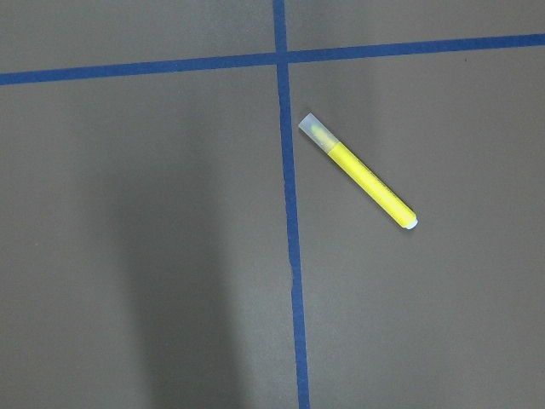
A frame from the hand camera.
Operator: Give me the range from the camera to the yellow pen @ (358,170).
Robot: 33.8cm
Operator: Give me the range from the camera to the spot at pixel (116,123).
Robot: 34.8cm
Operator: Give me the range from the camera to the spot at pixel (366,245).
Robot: 35.3cm
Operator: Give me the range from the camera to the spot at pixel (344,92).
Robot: 34.5cm
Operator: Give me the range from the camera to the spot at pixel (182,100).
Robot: 34.7cm
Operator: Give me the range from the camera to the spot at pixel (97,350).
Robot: 36.1cm
